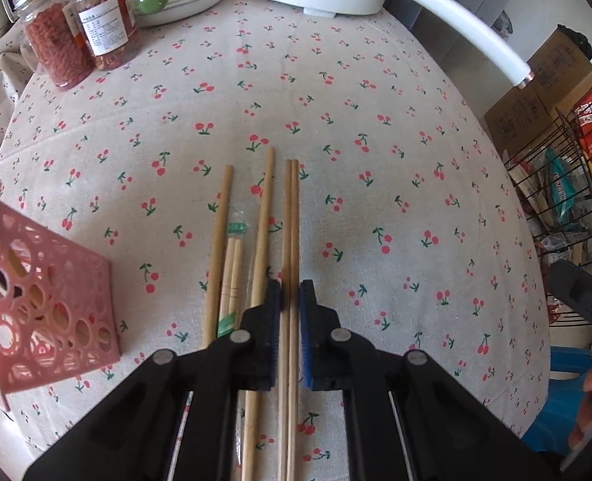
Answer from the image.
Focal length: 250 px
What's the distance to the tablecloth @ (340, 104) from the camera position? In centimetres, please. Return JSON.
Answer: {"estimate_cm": 18.5}
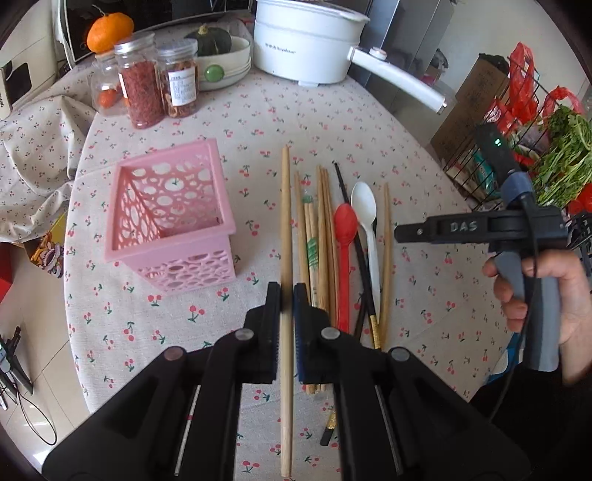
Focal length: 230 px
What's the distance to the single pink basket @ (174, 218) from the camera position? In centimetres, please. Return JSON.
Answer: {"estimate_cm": 19.3}
